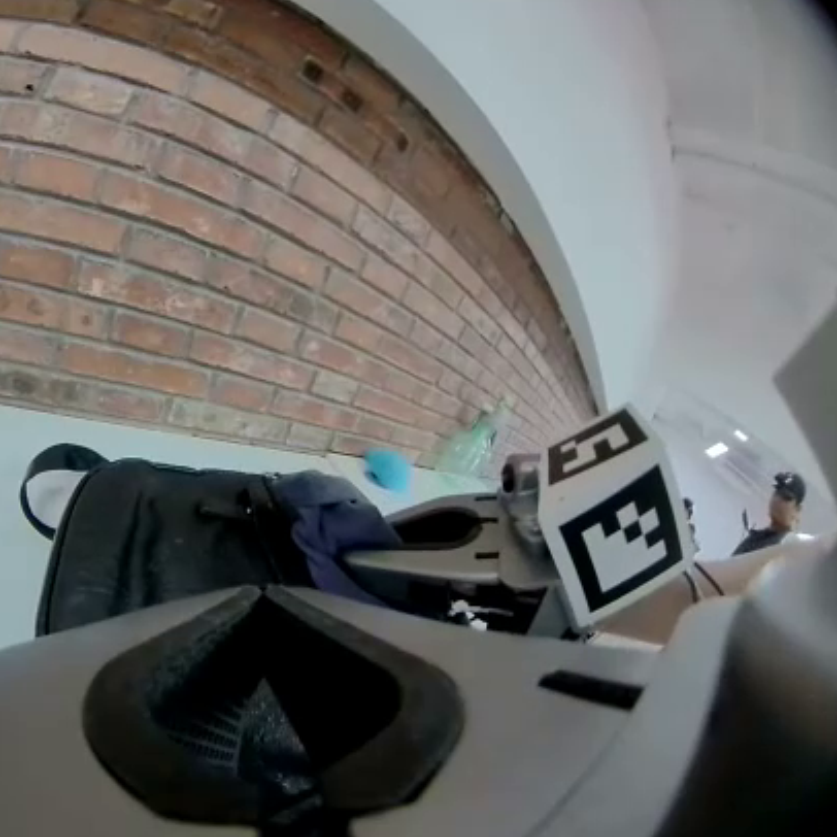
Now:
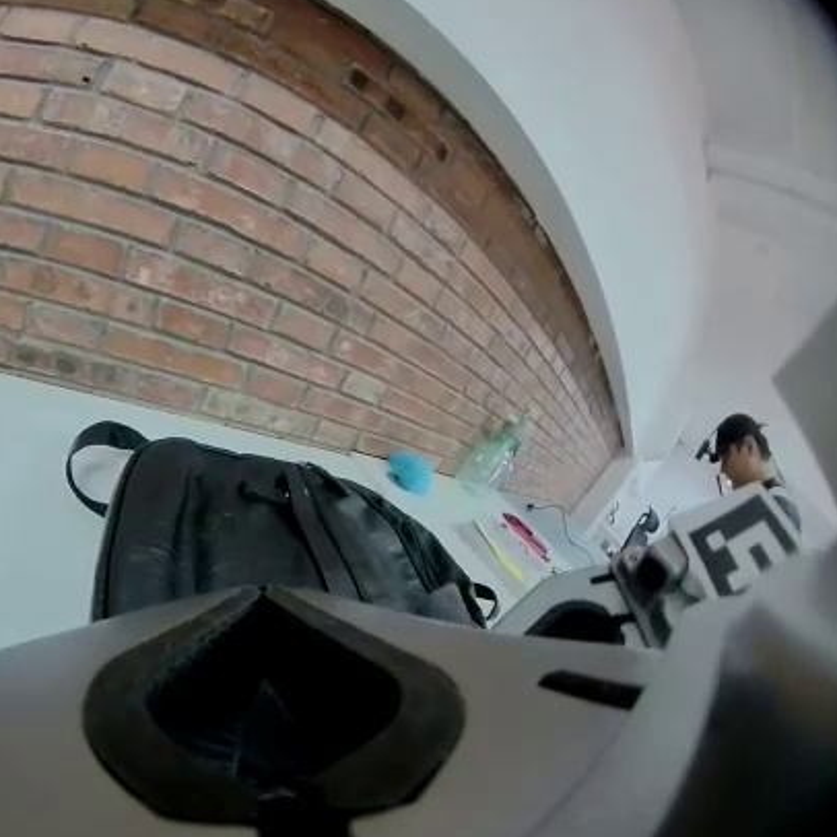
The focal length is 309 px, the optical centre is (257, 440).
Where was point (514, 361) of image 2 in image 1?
[486, 350]
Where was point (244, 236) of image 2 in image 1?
[199, 239]
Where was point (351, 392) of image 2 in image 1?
[322, 393]
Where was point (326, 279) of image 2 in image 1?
[288, 279]
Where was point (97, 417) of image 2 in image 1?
[54, 439]
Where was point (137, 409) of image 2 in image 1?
[99, 425]
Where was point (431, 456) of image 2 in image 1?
[409, 451]
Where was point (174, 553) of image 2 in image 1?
[120, 590]
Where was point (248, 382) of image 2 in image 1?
[213, 390]
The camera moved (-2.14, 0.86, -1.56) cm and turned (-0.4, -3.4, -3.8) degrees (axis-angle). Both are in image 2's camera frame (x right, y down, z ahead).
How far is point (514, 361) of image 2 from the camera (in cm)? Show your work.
Match in image 1: (486, 350)
Lens distortion: too large to triangulate
Depth ≈ 71.0 cm
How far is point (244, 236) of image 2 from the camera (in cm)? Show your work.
Match in image 1: (199, 239)
Lens distortion: too large to triangulate
Depth ≈ 40.8 cm
